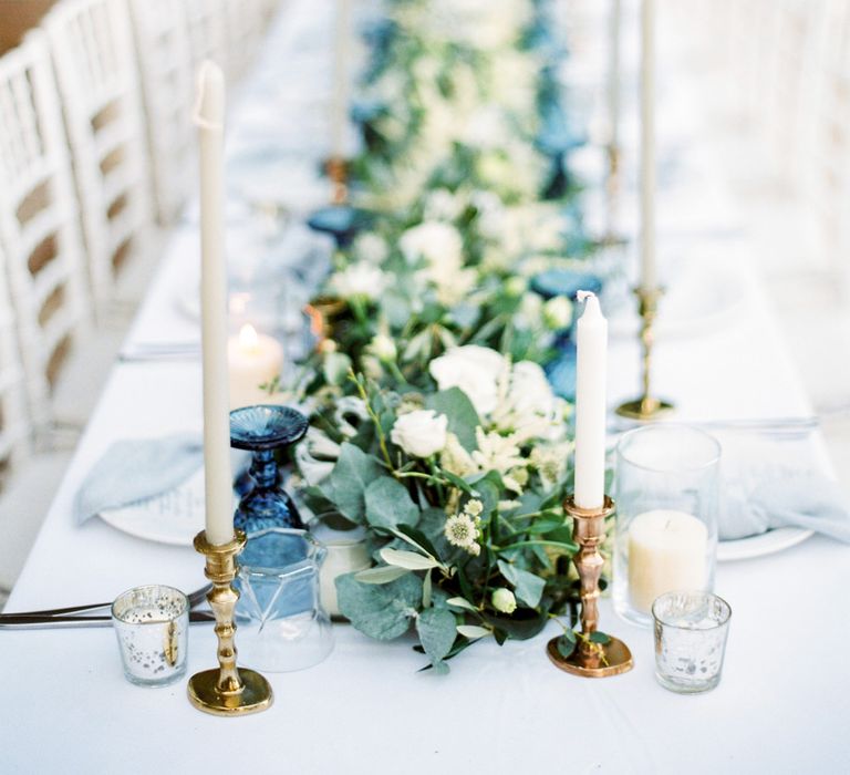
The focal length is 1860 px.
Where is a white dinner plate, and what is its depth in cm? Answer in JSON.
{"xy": [164, 514], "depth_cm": 141.6}
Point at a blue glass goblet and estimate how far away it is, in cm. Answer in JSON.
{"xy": [265, 465], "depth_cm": 129.3}
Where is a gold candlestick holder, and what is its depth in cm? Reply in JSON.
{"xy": [588, 577], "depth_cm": 120.1}
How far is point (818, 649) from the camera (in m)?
1.247
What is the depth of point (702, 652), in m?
1.188
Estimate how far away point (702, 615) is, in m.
1.211
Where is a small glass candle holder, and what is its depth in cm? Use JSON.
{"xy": [664, 515], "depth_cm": 127.9}
